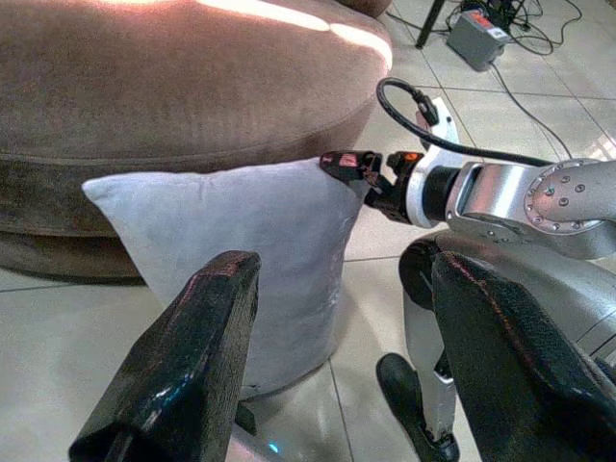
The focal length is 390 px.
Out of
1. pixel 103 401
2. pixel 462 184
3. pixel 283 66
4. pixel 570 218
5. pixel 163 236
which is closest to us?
pixel 103 401

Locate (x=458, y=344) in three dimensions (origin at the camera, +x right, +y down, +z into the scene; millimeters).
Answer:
(32, 25, 87)

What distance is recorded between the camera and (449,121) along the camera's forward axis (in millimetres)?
339

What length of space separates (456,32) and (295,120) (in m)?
1.154

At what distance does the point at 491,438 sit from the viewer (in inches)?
2.87

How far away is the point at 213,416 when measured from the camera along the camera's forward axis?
67 mm

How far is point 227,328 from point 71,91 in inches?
14.71

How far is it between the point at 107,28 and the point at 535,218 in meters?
0.410

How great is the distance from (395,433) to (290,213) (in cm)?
48.9

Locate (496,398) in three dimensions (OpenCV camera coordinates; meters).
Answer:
(0.033, 0.030, 0.071)

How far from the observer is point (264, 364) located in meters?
0.514

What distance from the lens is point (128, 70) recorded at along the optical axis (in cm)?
36.6

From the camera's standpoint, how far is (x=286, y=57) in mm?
454

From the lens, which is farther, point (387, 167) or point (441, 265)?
point (387, 167)

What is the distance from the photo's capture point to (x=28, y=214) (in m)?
0.429

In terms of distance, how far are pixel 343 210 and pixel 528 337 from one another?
32.9 centimetres

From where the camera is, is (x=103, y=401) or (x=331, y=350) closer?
(x=103, y=401)

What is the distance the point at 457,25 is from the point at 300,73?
1.124 meters

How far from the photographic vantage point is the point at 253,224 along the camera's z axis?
35.6 centimetres

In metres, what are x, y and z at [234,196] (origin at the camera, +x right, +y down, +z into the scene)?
(-0.071, -0.031, 0.350)

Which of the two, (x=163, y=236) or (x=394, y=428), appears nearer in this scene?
(x=163, y=236)

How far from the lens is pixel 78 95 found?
1.150ft

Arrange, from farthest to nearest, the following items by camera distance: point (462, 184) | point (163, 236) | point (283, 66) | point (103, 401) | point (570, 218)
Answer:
point (283, 66) → point (163, 236) → point (462, 184) → point (570, 218) → point (103, 401)
